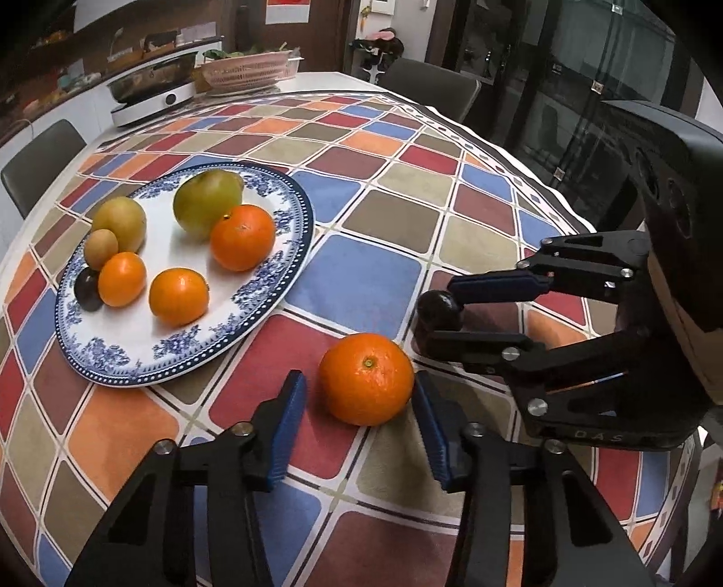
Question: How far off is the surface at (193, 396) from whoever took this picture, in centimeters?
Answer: 11 cm

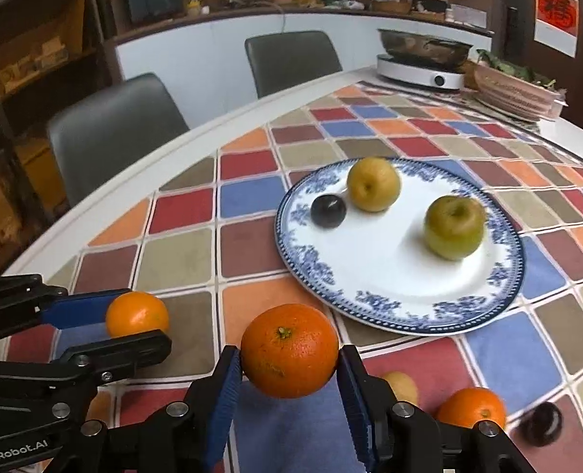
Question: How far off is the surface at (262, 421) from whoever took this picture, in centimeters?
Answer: 14 cm

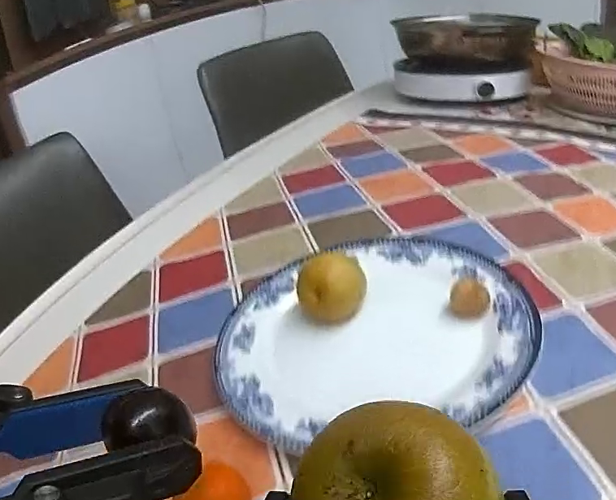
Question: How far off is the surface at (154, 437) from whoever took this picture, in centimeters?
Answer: 14 cm

